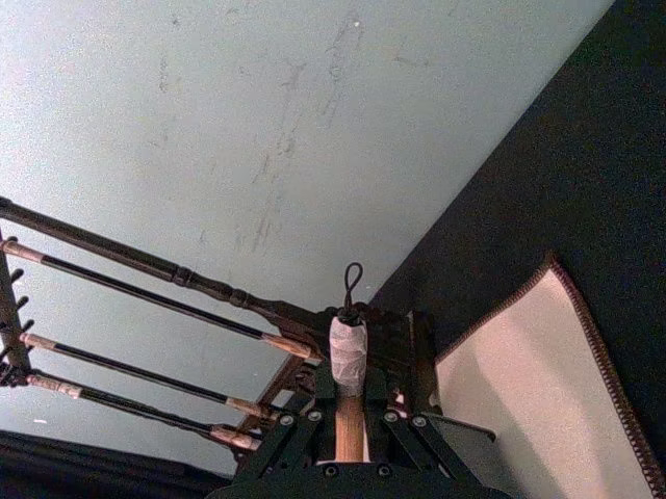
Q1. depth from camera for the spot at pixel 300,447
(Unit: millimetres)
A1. around 120 millimetres

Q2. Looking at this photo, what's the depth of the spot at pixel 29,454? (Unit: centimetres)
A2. around 93.1 centimetres

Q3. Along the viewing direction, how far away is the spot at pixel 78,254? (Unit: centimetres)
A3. around 50.9 centimetres

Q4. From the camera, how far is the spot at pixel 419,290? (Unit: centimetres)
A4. around 39.8 centimetres

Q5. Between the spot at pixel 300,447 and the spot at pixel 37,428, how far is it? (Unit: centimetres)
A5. around 110.6 centimetres

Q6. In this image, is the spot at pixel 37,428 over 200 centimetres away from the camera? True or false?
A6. false

